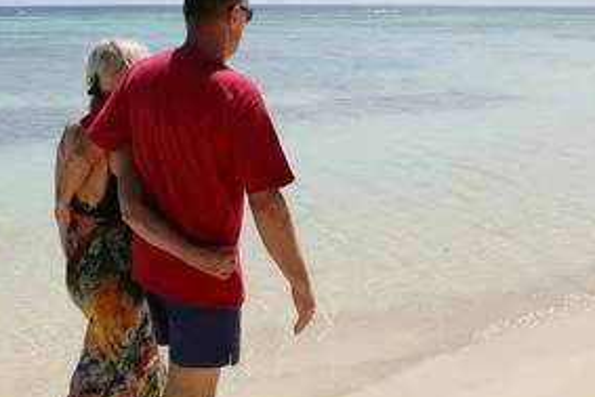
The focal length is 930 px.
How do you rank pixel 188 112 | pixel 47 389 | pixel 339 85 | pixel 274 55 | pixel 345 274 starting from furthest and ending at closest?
pixel 274 55, pixel 339 85, pixel 345 274, pixel 47 389, pixel 188 112

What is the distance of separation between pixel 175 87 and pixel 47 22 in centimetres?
7561

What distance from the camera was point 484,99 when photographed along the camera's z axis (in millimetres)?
17025

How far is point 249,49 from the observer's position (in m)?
33.3

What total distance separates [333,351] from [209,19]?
9.28ft

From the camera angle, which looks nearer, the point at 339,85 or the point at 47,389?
the point at 47,389

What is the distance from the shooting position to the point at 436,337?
540 centimetres

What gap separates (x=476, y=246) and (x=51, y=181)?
13.9ft

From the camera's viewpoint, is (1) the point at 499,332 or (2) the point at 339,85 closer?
(1) the point at 499,332

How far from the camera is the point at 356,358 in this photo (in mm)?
5047

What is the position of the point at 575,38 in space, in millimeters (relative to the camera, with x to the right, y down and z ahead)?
(12588, -7361, 44698)

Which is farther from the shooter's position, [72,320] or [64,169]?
[72,320]

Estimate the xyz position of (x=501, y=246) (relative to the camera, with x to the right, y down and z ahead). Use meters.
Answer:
(1.49, 0.35, 7.17)

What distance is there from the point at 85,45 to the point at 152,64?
120 feet

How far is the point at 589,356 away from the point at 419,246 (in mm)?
2303

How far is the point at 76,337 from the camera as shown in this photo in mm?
5194

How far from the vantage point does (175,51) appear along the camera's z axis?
261 cm

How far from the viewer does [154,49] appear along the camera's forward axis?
33.6 m

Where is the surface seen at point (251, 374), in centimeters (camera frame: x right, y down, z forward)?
(-24, 90, 478)

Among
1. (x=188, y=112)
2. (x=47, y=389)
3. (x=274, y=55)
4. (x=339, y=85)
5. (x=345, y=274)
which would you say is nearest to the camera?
(x=188, y=112)

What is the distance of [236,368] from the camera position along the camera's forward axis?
4.82 meters

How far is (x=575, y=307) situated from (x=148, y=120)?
3.92 m

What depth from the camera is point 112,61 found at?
3001 mm
